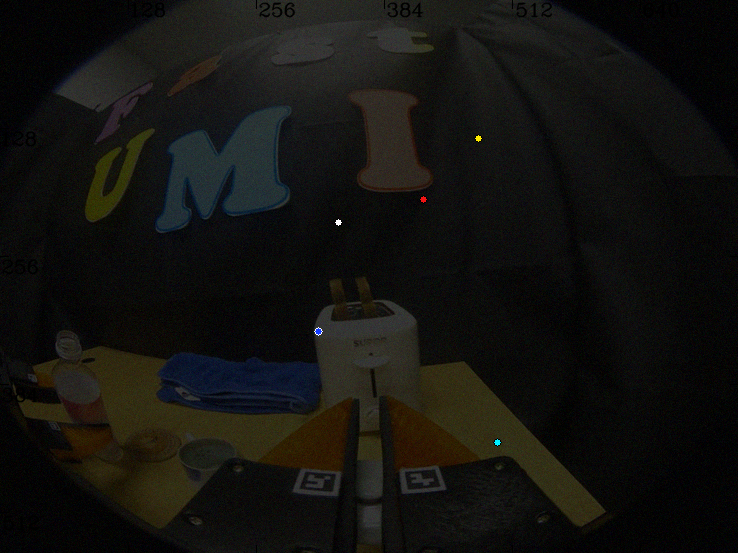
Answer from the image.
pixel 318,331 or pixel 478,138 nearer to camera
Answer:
Pixel 318,331, it seems.
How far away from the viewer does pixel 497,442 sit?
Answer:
21.5 cm, roughly.
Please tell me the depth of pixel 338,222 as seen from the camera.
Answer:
Roughly 50.1 cm.
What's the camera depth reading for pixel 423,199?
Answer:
51.3 cm, roughly.
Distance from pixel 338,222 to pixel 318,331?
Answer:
Somewhere around 28.7 cm.
